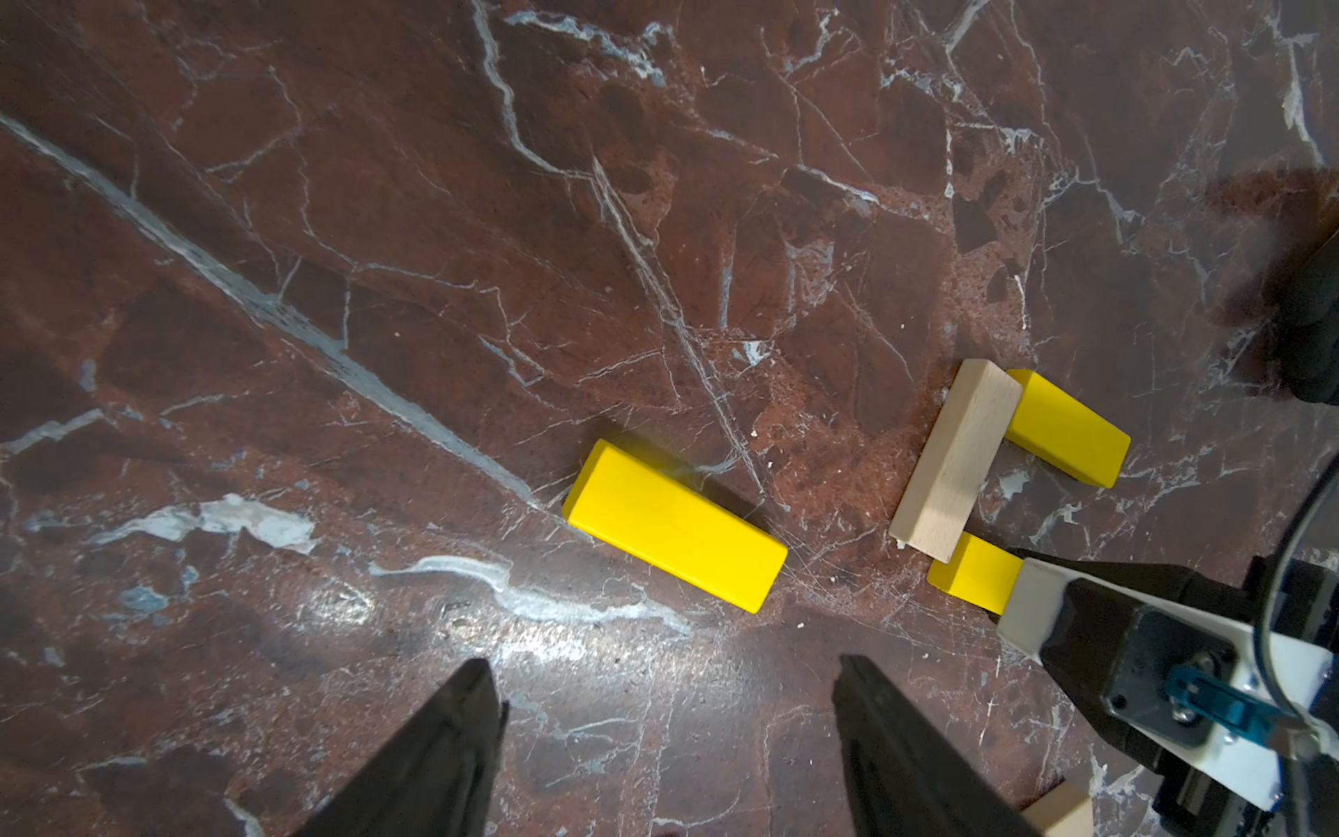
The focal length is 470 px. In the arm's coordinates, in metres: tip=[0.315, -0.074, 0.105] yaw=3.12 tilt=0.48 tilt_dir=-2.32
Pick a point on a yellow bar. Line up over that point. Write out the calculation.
Yellow bar: at (630, 507)
Spot straight below the gripper: (594, 540)
Error right in the picture ~ 0.013 m
Error up in the picture ~ 0.010 m
Picture right, in the arm's axes = (cos(yaw), sin(yaw)) = (cos(3.12), sin(3.12)) = (-1.000, 0.022)
Picture up, in the arm's axes = (-sin(yaw), cos(yaw)) = (-0.022, -1.000)
Move = error right * picture right + error up * picture up = 0.013 * (-1.000, 0.022) + 0.010 * (-0.022, -1.000) = (-0.013, -0.010) m
New position = tip + move = (0.315, -0.074) + (-0.013, -0.010) = (0.302, -0.084) m
Distance to move = sqrt((-0.013)**2 + (-0.010)**2) = 0.016 m
Lined up before the move (within 0.02 m)? 0.016 < 0.02, so yes
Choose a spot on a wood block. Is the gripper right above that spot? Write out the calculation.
Wood block: at (973, 420)
Spot straight below the gripper: (594, 540)
Error right in the picture ~ 0.179 m
Error up in the picture ~ 0.034 m
Picture right, in the arm's axes = (cos(yaw), sin(yaw)) = (cos(3.12), sin(3.12)) = (-1.000, 0.022)
Picture up, in the arm's axes = (-sin(yaw), cos(yaw)) = (-0.022, -1.000)
Move = error right * picture right + error up * picture up = 0.179 * (-1.000, 0.022) + 0.034 * (-0.022, -1.000) = (-0.180, -0.030) m
New position = tip + move = (0.315, -0.074) + (-0.180, -0.030) = (0.135, -0.104) m
Distance to move = sqrt((-0.180)**2 + (-0.030)**2) = 0.182 m
Lined up (within 0.02 m)? 0.182 >= 0.02, so no
